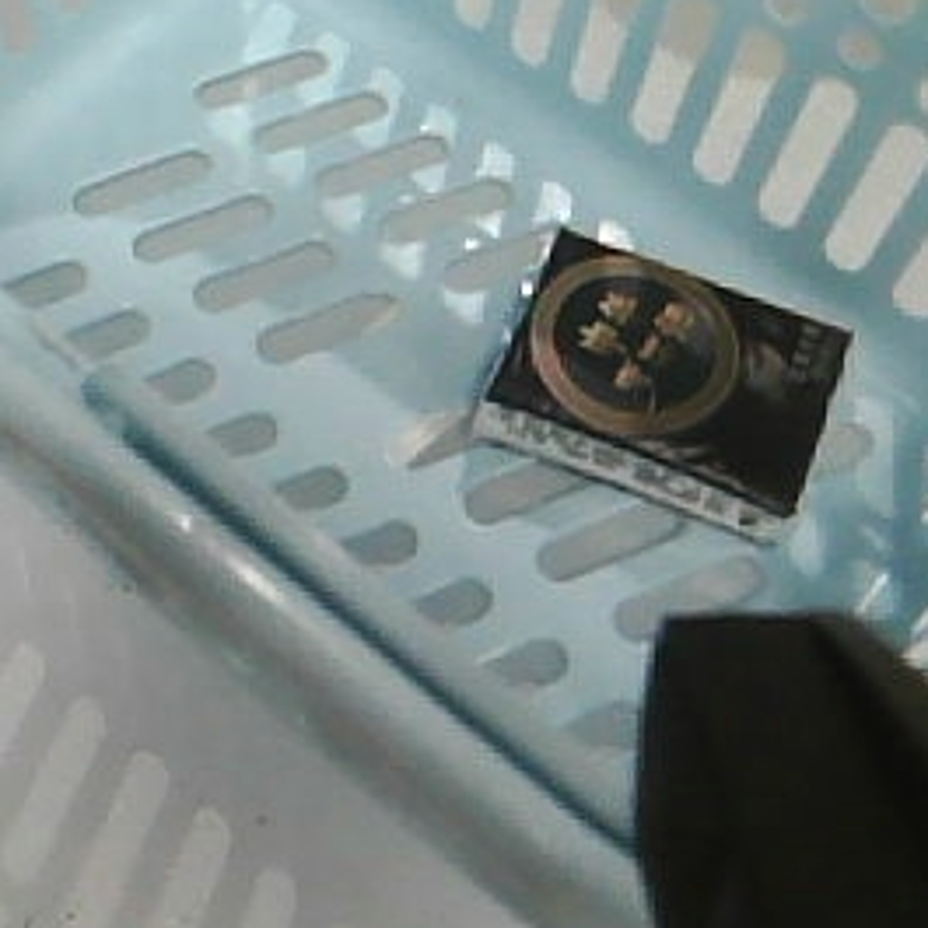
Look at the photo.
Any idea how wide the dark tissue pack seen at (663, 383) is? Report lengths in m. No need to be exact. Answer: About 0.07 m.
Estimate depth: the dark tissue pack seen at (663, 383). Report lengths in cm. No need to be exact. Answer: The depth is 40 cm.
